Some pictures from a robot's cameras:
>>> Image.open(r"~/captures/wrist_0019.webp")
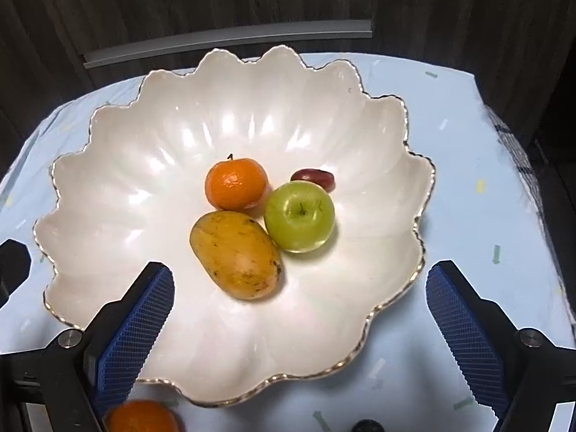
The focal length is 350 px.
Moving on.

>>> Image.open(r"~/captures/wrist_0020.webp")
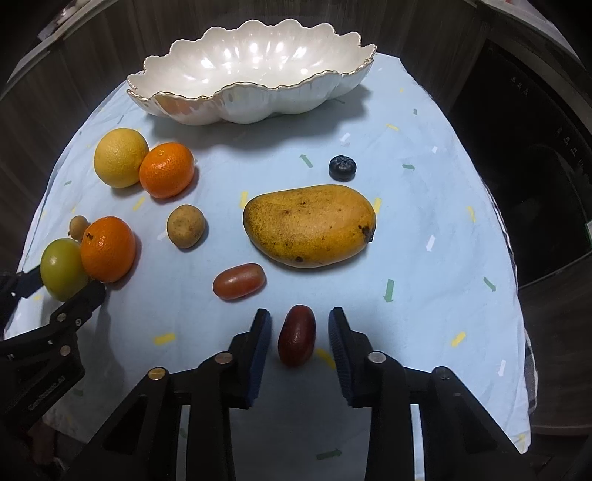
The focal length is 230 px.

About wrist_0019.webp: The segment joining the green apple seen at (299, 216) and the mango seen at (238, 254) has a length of 1.8 in.
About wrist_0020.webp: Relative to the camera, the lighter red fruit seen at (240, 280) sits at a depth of 4.8 in.
